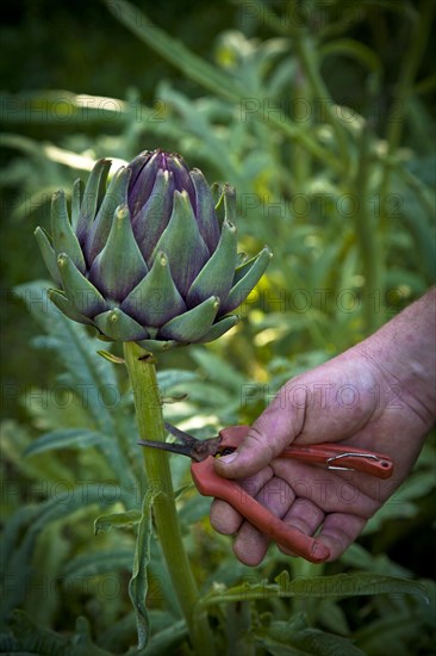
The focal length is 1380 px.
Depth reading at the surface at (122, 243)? 88.1 centimeters
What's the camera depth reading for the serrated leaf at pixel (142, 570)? 90.4 centimeters
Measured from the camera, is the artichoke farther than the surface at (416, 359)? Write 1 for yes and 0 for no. 0
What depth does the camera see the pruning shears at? 99.1 centimeters
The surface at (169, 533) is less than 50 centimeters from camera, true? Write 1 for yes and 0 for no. 0
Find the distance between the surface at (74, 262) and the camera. 91.3 centimeters
